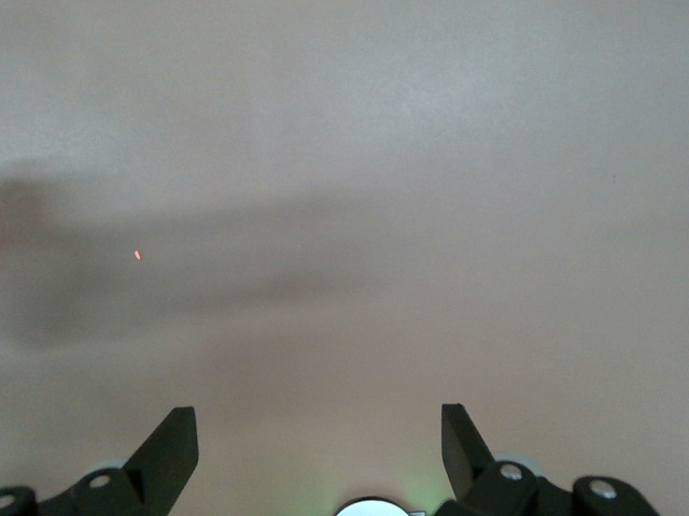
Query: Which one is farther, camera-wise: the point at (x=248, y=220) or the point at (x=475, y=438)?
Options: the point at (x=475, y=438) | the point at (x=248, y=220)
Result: the point at (x=248, y=220)
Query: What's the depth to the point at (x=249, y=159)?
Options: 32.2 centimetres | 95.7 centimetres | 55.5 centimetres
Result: 55.5 centimetres
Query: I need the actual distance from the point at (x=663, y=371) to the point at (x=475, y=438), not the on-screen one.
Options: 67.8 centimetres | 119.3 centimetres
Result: 67.8 centimetres
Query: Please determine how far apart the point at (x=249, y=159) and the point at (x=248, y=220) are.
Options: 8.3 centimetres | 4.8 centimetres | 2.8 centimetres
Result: 8.3 centimetres
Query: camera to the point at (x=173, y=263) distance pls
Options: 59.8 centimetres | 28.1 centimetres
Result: 59.8 centimetres
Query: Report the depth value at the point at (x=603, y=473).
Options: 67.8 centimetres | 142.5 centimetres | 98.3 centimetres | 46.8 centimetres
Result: 67.8 centimetres
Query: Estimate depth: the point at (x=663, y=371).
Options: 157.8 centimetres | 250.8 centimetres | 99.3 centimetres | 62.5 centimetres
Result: 62.5 centimetres
